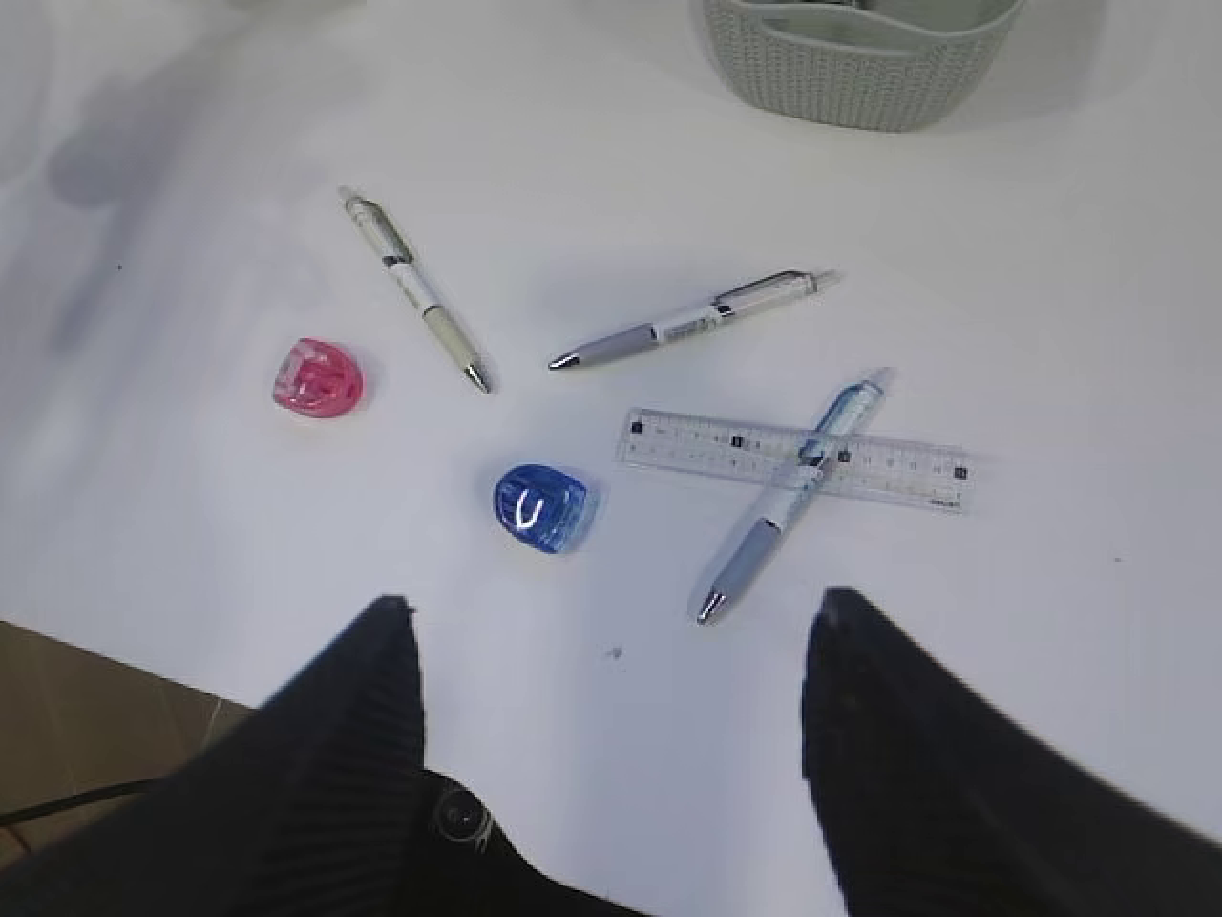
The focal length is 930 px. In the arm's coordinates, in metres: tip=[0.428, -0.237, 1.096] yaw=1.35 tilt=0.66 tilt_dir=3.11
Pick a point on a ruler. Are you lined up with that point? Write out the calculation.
Ruler: at (927, 476)
Going straight down, the gripper lands at: (694, 628)
Error right in the picture ~ 0.107 m
Error up in the picture ~ 0.066 m
Picture right, in the arm's axes = (cos(yaw), sin(yaw)) = (cos(1.35), sin(1.35)) = (0.219, 0.976)
Picture up, in the arm's axes = (-sin(yaw), cos(yaw)) = (-0.976, 0.219)
Move = error right * picture right + error up * picture up = 0.107 * (0.219, 0.976) + 0.066 * (-0.976, 0.219) = (-0.041, 0.119) m
New position = tip + move = (0.428, -0.237) + (-0.041, 0.119) = (0.387, -0.118) m
Length of the move = sqrt((-0.041)**2 + 0.119**2) = 0.126 m
Lined up (within 0.02 m)? 0.126 >= 0.02, so no
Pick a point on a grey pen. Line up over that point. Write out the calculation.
Grey pen: at (367, 214)
Going straight down, the gripper lands at: (694, 628)
Error right in the picture ~ -0.170 m
Error up in the picture ~ 0.219 m
Picture right, in the arm's axes = (cos(yaw), sin(yaw)) = (cos(1.35), sin(1.35)) = (0.219, 0.976)
Picture up, in the arm's axes = (-sin(yaw), cos(yaw)) = (-0.976, 0.219)
Move = error right * picture right + error up * picture up = -0.170 * (0.219, 0.976) + 0.219 * (-0.976, 0.219) = (-0.251, -0.118) m
New position = tip + move = (0.428, -0.237) + (-0.251, -0.118) = (0.177, -0.355) m
Length of the move = sqrt((-0.251)**2 + (-0.118)**2) = 0.277 m
Lined up to begin with (within 0.02 m)? 0.277 >= 0.02, so no
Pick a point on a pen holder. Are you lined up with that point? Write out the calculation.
Pen holder: at (875, 65)
Going straight down, the gripper lands at: (694, 628)
Error right in the picture ~ 0.089 m
Error up in the picture ~ 0.247 m
Picture right, in the arm's axes = (cos(yaw), sin(yaw)) = (cos(1.35), sin(1.35)) = (0.219, 0.976)
Picture up, in the arm's axes = (-sin(yaw), cos(yaw)) = (-0.976, 0.219)
Move = error right * picture right + error up * picture up = 0.089 * (0.219, 0.976) + 0.247 * (-0.976, 0.219) = (-0.222, 0.141) m
New position = tip + move = (0.428, -0.237) + (-0.222, 0.141) = (0.206, -0.096) m
Length of the move = sqrt((-0.222)**2 + 0.141**2) = 0.263 m
Lined up (within 0.02 m)? 0.263 >= 0.02, so no
